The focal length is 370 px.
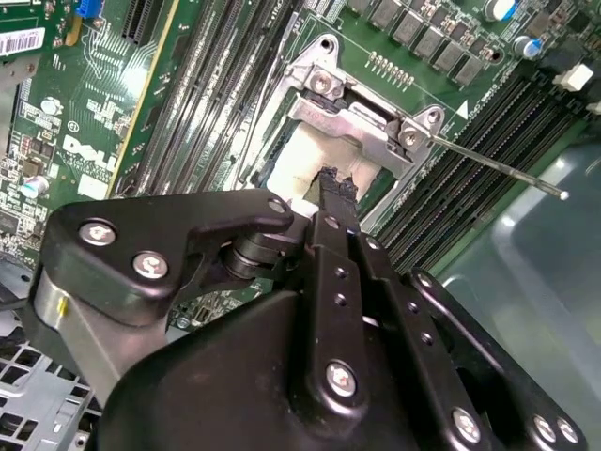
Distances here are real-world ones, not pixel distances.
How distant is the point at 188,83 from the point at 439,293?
0.419 ft

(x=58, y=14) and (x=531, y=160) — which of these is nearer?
(x=58, y=14)

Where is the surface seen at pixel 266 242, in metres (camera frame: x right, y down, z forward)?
(-0.009, 0.006, 0.108)

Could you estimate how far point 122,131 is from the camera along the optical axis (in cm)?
17.1

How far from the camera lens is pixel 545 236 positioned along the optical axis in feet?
0.546

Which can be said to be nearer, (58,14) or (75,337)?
(75,337)

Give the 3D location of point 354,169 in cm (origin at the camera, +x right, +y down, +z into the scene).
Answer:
(2.5, -2.5, 17.0)

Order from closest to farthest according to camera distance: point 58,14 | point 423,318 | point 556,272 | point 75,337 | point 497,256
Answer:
point 75,337 → point 423,318 → point 58,14 → point 556,272 → point 497,256

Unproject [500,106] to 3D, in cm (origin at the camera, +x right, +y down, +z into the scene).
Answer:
(8.7, -5.0, 15.8)

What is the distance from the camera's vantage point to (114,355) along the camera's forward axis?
6.3 centimetres

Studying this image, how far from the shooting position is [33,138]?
0.172m

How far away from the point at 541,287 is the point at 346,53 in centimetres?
12.7

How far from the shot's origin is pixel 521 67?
149mm

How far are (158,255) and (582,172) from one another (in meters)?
0.182

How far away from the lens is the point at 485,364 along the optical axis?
3.72 inches

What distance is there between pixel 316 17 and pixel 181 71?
0.059m

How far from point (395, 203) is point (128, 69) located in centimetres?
13.6

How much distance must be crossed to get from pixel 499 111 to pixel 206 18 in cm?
12.8

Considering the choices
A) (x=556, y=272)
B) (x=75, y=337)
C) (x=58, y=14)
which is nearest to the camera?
(x=75, y=337)

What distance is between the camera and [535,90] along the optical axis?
0.504ft

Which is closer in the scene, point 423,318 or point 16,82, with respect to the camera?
point 423,318

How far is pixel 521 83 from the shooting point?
6.00 inches

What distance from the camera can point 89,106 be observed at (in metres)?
0.165
